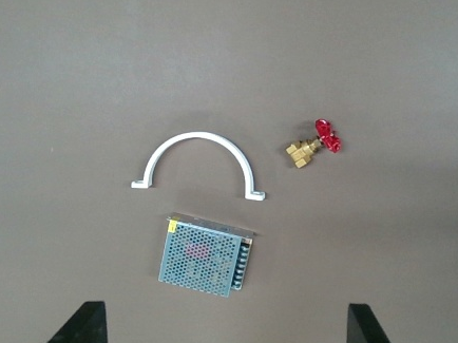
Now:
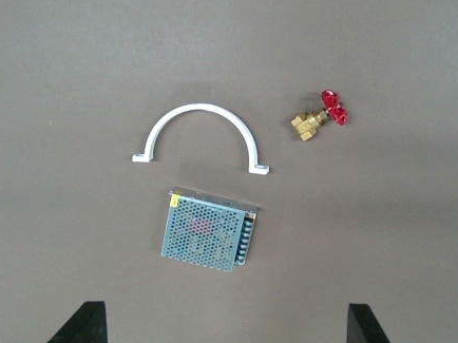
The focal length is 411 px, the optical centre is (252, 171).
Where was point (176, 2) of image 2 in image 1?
[176, 35]
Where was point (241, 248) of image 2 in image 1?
[237, 273]
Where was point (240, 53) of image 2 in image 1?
[236, 83]
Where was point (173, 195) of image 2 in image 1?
[171, 221]
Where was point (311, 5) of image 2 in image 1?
[305, 39]
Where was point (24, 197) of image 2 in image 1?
[24, 223]
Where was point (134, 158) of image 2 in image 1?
[133, 185]
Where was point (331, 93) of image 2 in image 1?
[325, 122]
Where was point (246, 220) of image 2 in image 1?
[242, 245]
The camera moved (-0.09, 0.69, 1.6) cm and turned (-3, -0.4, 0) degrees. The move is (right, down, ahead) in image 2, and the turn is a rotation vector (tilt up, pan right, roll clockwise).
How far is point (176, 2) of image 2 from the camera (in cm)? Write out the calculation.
In image 1: (176, 35)
Lens distortion: small
With the camera's turn undone = (176, 35) rotated by (3, 0.4, 0) degrees = (178, 11)
Disparity in y = 11 - 2 = 9 px, too small to triangulate
Depth ≈ 57.0 cm
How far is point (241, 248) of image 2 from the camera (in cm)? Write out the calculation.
In image 1: (237, 273)
Lens distortion: small
With the camera's turn undone = (237, 273) rotated by (3, 0.4, 0) degrees = (240, 250)
Disparity in y = 250 - 248 = 2 px, too small to triangulate
Depth ≈ 61.5 cm
